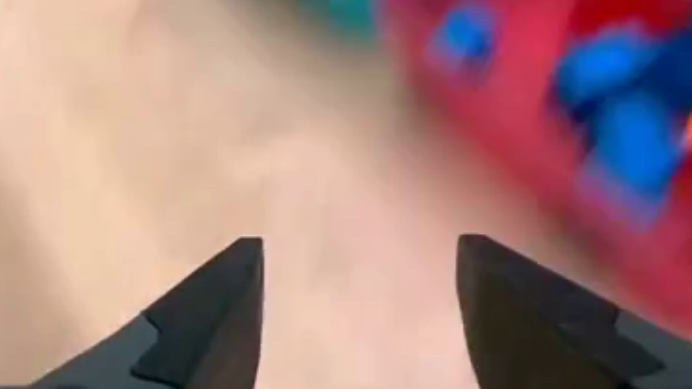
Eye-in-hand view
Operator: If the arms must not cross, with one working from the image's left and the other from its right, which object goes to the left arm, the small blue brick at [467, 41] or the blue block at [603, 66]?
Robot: The small blue brick
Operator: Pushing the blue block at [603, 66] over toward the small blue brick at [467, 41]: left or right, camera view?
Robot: Left
